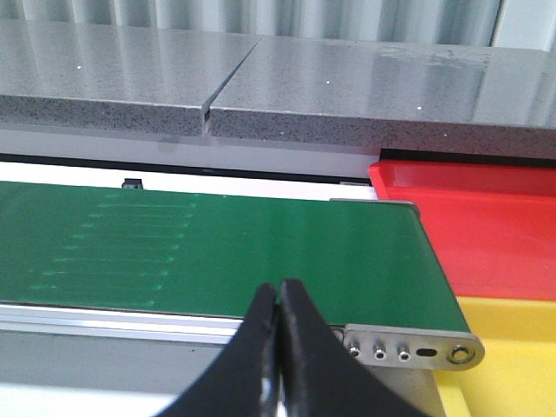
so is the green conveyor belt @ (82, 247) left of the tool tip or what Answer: Yes.
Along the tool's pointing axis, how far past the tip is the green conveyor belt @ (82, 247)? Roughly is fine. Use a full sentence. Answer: Ignoring sideways offset, the green conveyor belt @ (82, 247) is ahead of the fingertips along the tool axis by 18 cm.
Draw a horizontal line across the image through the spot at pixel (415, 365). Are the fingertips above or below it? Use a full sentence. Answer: In the image, the fingertips are above the spot at pixel (415, 365).
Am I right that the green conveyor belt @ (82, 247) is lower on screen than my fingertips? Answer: No.
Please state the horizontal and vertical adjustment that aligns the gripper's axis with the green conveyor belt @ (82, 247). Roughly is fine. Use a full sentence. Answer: Aligning the claw with the green conveyor belt @ (82, 247) in the tool frame takes 14 cm to the left and 7 cm down.
